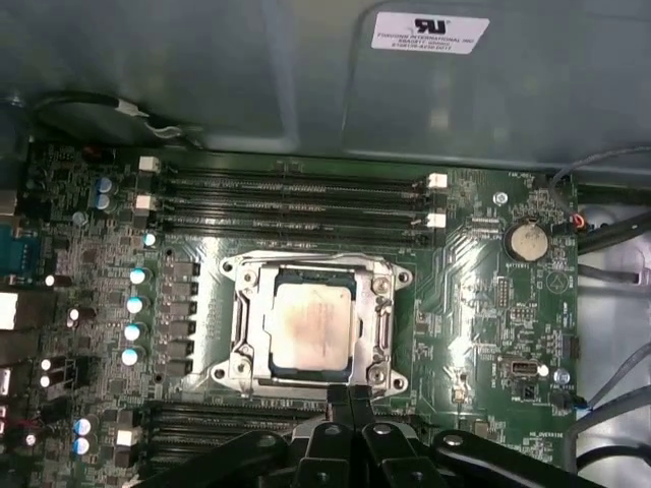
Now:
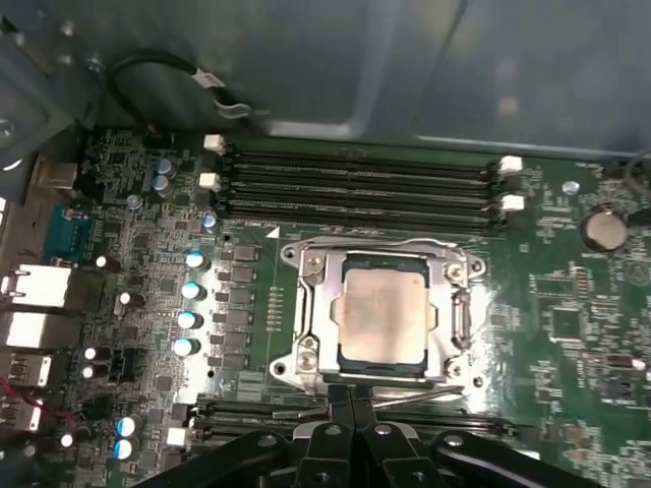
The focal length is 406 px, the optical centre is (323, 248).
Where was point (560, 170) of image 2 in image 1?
[493, 180]
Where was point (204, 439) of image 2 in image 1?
[152, 437]
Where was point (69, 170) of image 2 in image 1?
[9, 197]
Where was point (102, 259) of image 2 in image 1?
[50, 278]
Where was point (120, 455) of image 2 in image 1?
[79, 451]
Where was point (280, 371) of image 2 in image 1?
[219, 375]
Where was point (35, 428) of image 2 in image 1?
[2, 433]
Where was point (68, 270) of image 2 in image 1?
[15, 295]
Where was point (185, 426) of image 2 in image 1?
[135, 426]
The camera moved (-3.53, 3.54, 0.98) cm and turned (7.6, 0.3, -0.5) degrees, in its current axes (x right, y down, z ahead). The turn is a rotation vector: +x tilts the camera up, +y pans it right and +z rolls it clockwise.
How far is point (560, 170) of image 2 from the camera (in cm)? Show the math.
Match in image 1: (493, 180)
Lens distortion: small
Corrected for the turn = (493, 180) rotated by (-7.6, -0.3, 0.5) degrees = (489, 236)
Shift in x = 489 − 560 = -71 px
Pixels from centre = 489 − 323 = 166 px
Depth = (focal length × move right − pixels from centre × move ahead) ÷ shift = (406 × (-3.53) − 166 × 0.98) ÷ (-71) = (-1433.18 − 162.68) ÷ (-71) = -1595.86 ÷ (-71) = 22.5 cm
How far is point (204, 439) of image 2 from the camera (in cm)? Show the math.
Match in image 1: (152, 437)
Lens distortion: small
Corrected for the turn = (152, 437) rotated by (-7.6, -0.3, 0.5) degrees = (134, 506)
Shift in x = 134 − 204 = -70 px
Pixels from centre = 134 − 323 = -189 px
Depth = (focal length × move right − pixels from centre × move ahead) ÷ shift = (406 × (-3.53) − (-189) × 0.98) ÷ (-70) = (-1433.18 − (-185.22)) ÷ (-70) = -1247.96 ÷ (-70) = 17.8 cm
